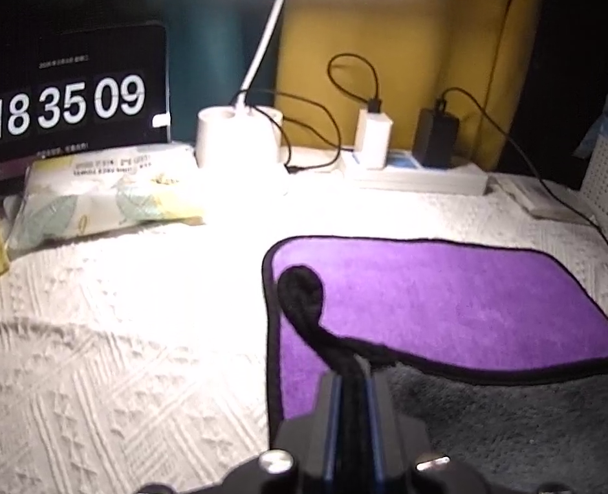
From where this photo was taken, how far away is the power strip near (x=418, y=174)? Answer in inches.
Answer: Approx. 17.8 inches
What's the range from the camera to the clock screen near (x=68, y=103)? Answer in inches.
Answer: Approx. 14.3 inches
i need the depth for the white textured cloth near (x=62, y=388)
Answer in inches.
Answer: Approx. 7.7 inches
Can you estimate how far the white textured cloth near (x=62, y=388) is from the spot at (x=377, y=235)? Answer in inches.
Answer: Approx. 11.4 inches
Please verify whether the lens is less than 20 inches from the spot at (x=184, y=18). Return a boolean.
Answer: True
How distant is the spot at (x=333, y=142) from the clock screen near (x=68, y=103)? Answer in inches.
Answer: Approx. 13.1 inches
is the spot at (x=176, y=418) further away than 4.2 inches from cam
Return a boolean.
Answer: True
